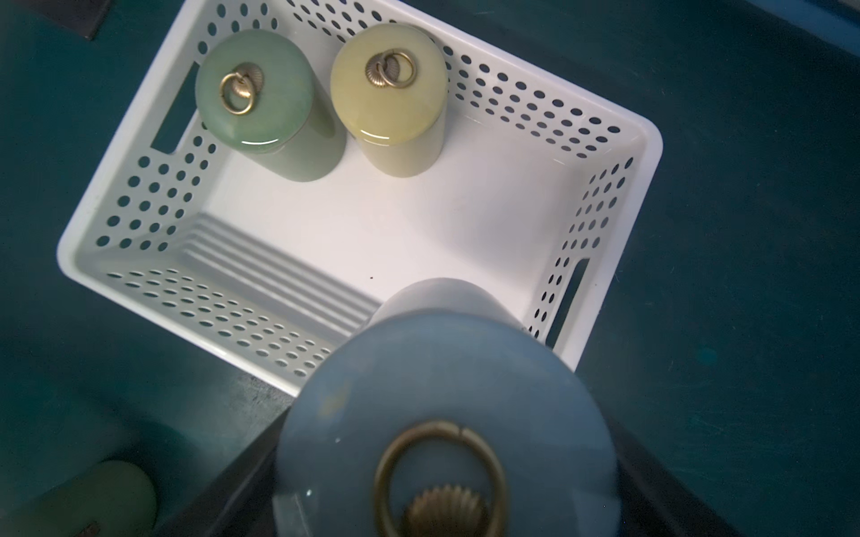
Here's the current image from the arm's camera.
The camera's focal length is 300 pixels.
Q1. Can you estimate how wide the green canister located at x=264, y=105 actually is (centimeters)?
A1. Around 7.3 centimeters, I'd say.

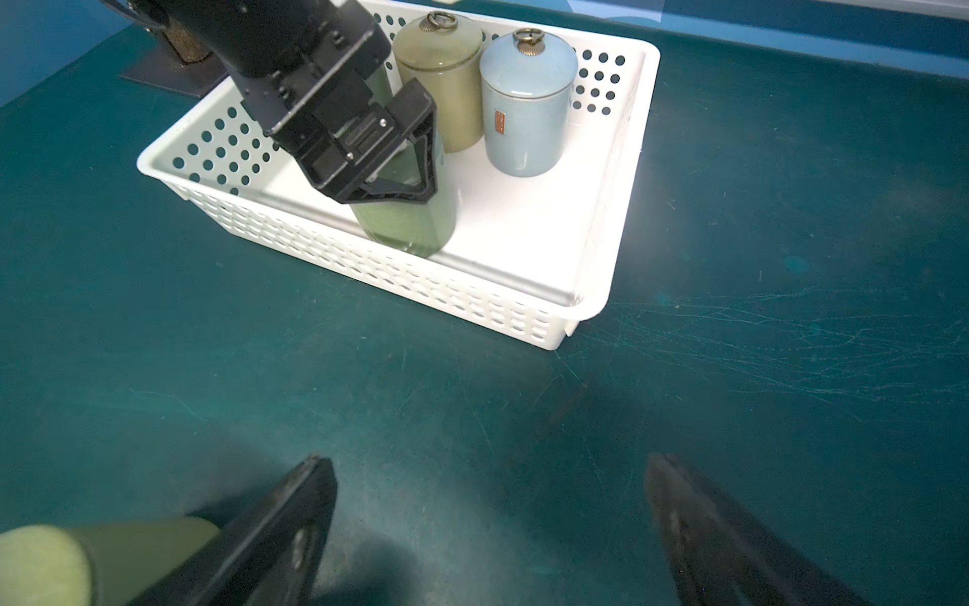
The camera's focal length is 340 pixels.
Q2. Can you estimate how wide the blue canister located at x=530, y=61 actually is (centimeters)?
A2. Around 7.1 centimeters, I'd say.

